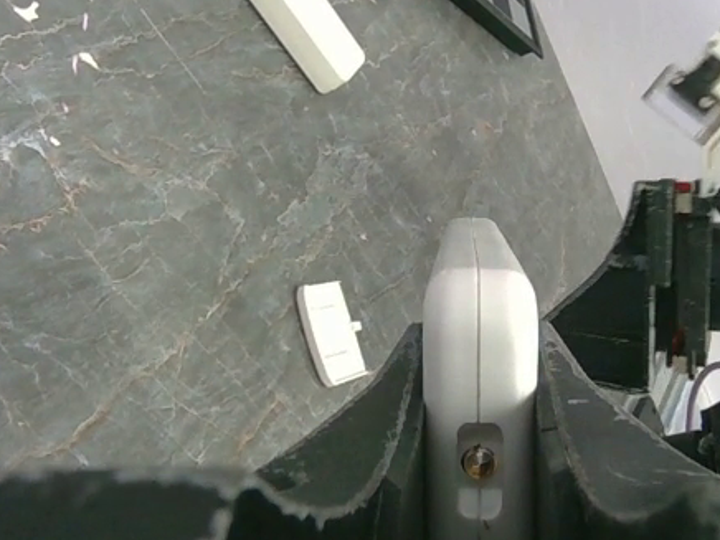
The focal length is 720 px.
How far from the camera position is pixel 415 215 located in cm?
44.7

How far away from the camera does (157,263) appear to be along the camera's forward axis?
0.973ft

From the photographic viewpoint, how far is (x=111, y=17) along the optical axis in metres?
0.317

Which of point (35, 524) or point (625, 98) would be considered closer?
point (35, 524)

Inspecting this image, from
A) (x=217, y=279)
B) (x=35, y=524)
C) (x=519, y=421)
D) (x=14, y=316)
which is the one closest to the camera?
(x=35, y=524)

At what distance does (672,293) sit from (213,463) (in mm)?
215

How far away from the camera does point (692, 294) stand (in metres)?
0.315

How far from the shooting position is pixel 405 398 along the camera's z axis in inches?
4.05

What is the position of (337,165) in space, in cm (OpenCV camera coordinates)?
(-1.1, -5.8, 40.2)

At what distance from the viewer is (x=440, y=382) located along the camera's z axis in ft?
0.333

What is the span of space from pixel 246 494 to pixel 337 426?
53 millimetres

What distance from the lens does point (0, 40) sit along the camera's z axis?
0.909 ft

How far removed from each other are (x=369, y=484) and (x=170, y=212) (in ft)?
0.827

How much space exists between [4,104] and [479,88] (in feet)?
1.280

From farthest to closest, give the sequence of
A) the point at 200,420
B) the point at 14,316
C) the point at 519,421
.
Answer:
the point at 200,420
the point at 14,316
the point at 519,421

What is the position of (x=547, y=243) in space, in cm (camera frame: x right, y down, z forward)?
(15.8, -2.2, 58.6)

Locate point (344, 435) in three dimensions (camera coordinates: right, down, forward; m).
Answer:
(-0.002, 0.020, 0.091)

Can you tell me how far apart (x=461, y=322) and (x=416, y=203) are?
0.355 metres

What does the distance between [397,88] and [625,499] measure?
1.435ft

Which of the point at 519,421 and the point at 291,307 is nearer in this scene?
the point at 519,421

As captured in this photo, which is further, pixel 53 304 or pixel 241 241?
pixel 241 241

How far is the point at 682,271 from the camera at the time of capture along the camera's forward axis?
1.035 feet

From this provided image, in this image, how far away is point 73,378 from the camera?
0.259m
